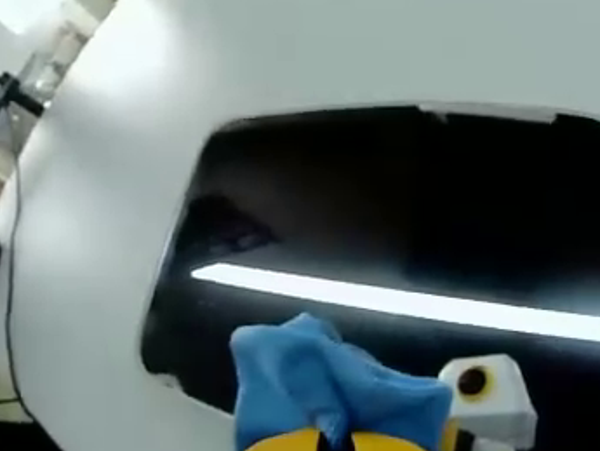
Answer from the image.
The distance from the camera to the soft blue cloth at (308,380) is 0.109 m.
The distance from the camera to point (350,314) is 0.141 m.
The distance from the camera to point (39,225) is 0.340 m.
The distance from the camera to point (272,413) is 0.108 m.
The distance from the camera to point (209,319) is 0.171 m.
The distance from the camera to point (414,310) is 0.130 m.
